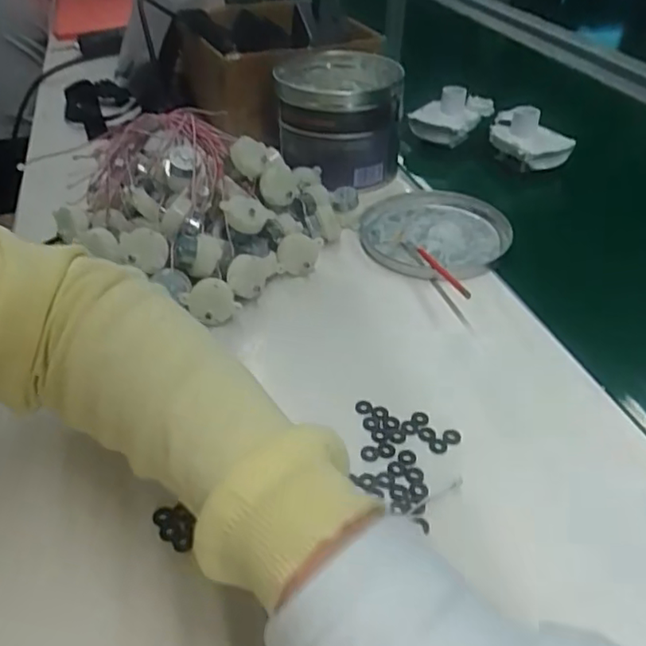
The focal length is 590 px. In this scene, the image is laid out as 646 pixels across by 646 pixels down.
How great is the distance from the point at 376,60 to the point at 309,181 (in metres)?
0.17

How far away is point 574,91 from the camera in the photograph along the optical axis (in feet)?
3.21

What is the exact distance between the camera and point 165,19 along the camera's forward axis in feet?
2.19

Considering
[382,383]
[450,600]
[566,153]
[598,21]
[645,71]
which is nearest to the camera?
[450,600]

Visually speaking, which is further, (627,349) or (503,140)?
(627,349)

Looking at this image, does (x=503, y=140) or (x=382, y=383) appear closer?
(x=382, y=383)

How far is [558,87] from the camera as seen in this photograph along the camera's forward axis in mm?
1013

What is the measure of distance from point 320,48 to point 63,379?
48.2cm

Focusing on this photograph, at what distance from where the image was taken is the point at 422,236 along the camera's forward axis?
0.53 meters

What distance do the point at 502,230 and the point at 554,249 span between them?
61.8 cm

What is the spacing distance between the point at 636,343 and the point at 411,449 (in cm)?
85.9

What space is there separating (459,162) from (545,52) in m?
0.52

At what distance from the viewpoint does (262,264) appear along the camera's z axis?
1.480 feet

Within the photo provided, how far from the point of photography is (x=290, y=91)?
555 mm

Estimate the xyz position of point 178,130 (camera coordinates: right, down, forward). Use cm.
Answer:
(-11.8, -15.8, 48.4)

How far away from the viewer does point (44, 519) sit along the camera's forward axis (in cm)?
31.7

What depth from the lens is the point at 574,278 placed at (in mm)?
1134

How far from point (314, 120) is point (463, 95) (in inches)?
10.45

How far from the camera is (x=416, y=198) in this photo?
57.7 cm

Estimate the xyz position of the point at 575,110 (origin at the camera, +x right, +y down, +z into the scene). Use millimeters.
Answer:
(428, -361, 1004)

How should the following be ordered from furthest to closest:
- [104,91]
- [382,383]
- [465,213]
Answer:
[104,91] > [465,213] > [382,383]

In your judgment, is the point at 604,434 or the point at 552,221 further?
the point at 552,221

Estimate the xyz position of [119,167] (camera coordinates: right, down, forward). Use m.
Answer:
(-0.168, -0.129, 0.489)
